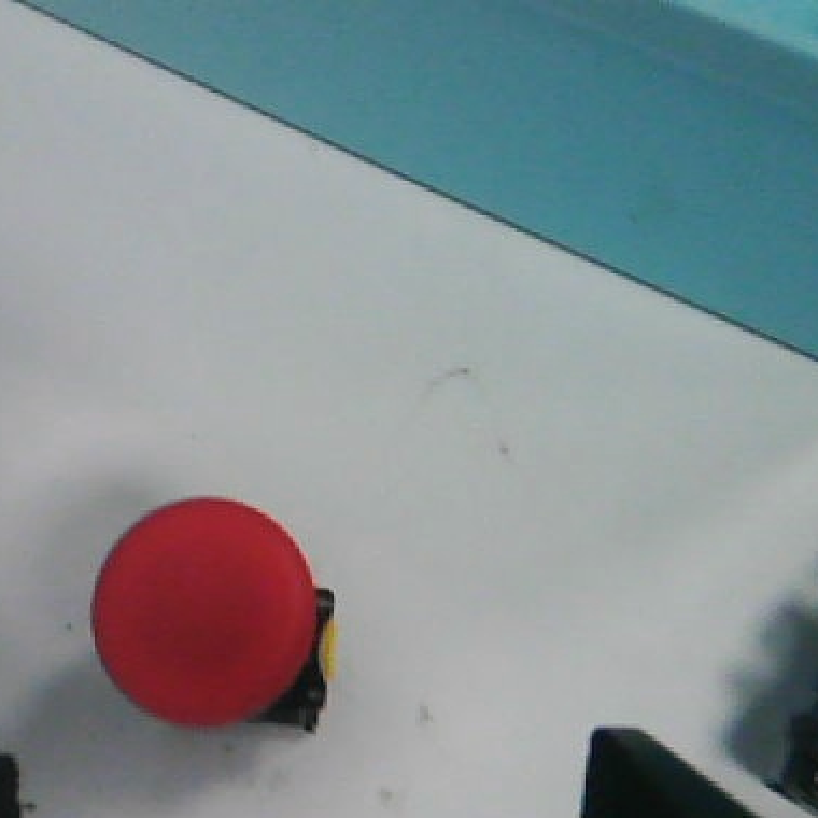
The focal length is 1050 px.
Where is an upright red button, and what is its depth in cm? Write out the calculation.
Pixel: (205, 614)
Endpoints: (211, 726), (215, 498)
Span in the image = √((215 − 211)² + (726 − 498)²) = 228 px
True span ≈ 4.0 cm
Depth = focal length × true span / span in the image = 1050 × 4.0 / 228 = 18.4 cm
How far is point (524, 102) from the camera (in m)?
0.232
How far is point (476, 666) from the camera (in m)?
0.252
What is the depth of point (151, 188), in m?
0.288
